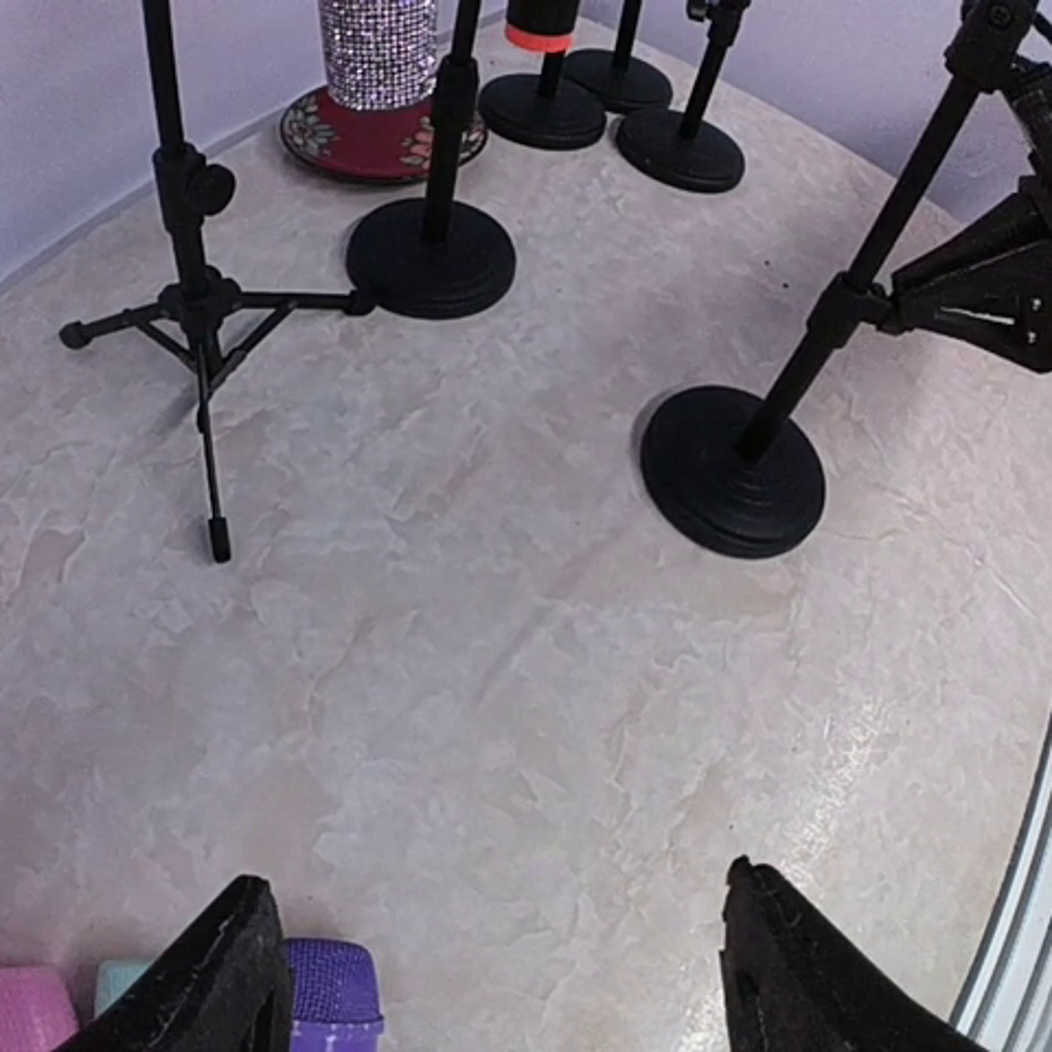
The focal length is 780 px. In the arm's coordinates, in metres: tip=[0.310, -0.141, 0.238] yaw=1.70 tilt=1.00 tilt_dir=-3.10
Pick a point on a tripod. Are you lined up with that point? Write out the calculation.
Tripod: at (193, 187)
Where the gripper would land if it went straight down: (431, 936)
Offset right in the image ≈ -0.110 m
Offset up in the image ≈ 0.259 m
Image right, in the arm's axes = (cos(yaw), sin(yaw)) = (cos(1.70), sin(1.70)) = (-0.129, 0.992)
Image up, in the arm's axes = (-sin(yaw), cos(yaw)) = (-0.992, -0.129)
Move = offset right × image right + offset up × image up = -0.110 × (-0.129, 0.992) + 0.259 × (-0.992, -0.129) = (-0.243, -0.143) m
Goal = tip + move = (0.310, -0.141) + (-0.243, -0.143) = (0.067, -0.284) m
Length of the move = √((-0.243)² + (-0.143)²) = 0.282 m
Lined up (within 0.02 m)? 0.282 ≥ 0.02, so no
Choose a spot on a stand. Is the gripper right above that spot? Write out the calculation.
Stand: at (432, 257)
Where the gripper would land if it went straight down: (431, 936)
Offset right in the image ≈ -0.007 m
Offset up in the image ≈ 0.381 m
Image right, in the arm's axes = (cos(yaw), sin(yaw)) = (cos(1.70), sin(1.70)) = (-0.129, 0.992)
Image up, in the arm's axes = (-sin(yaw), cos(yaw)) = (-0.992, -0.129)
Move = offset right × image right + offset up × image up = -0.007 × (-0.129, 0.992) + 0.381 × (-0.992, -0.129) = (-0.377, -0.056) m
Goal = tip + move = (0.310, -0.141) + (-0.377, -0.056) = (-0.067, -0.197) m
Length of the move = √((-0.377)² + (-0.056)²) = 0.381 m
Lined up (within 0.02 m)? 0.381 ≥ 0.02, so no
